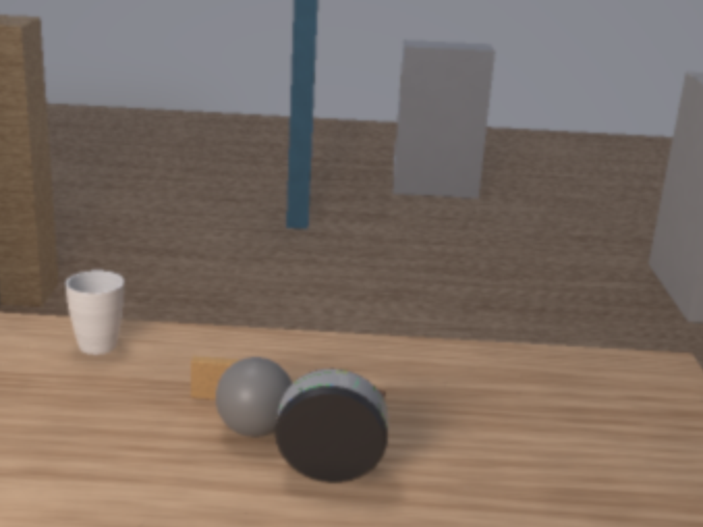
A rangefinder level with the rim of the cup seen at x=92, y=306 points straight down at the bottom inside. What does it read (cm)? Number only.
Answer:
6.0
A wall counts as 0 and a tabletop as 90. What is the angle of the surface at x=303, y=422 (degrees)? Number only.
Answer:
0
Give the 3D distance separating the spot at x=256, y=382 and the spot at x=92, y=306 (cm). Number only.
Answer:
20.7
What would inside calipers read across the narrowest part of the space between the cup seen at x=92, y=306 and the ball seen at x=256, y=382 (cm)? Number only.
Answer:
15.4
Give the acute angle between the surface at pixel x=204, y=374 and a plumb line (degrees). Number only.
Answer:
1
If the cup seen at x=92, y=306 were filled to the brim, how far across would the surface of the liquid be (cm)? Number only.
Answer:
5.0
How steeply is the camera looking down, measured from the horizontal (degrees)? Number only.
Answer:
22
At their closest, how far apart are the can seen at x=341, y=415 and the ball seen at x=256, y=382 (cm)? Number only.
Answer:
1.1
